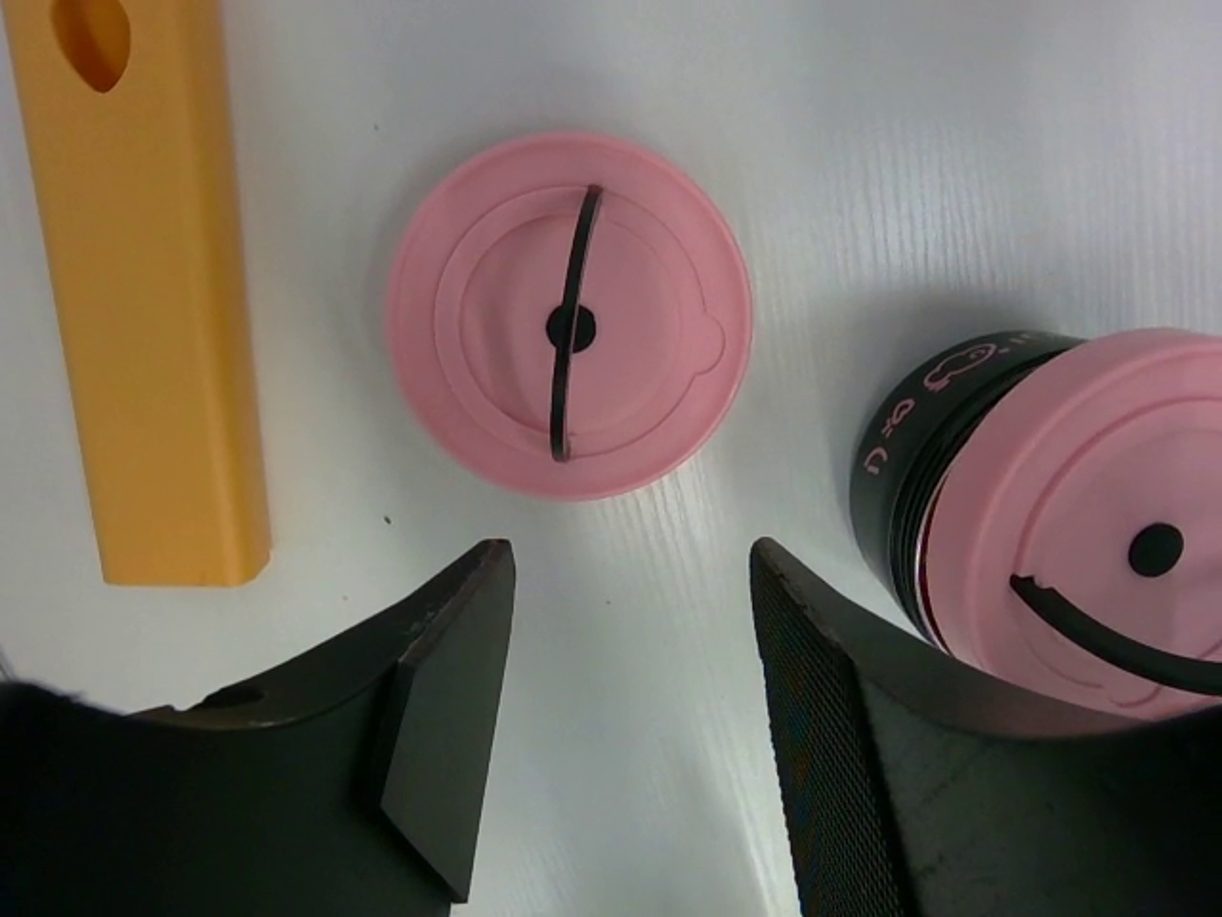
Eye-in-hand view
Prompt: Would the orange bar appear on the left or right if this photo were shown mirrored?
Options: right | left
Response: right

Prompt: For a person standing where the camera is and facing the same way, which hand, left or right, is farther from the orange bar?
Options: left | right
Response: right

